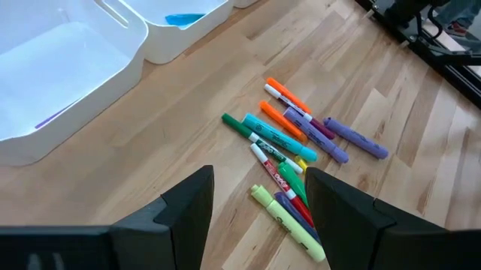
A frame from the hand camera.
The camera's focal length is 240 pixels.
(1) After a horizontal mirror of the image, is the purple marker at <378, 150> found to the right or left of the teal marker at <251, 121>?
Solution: Left
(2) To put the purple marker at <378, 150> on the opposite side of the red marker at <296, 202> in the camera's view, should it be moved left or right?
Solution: Left
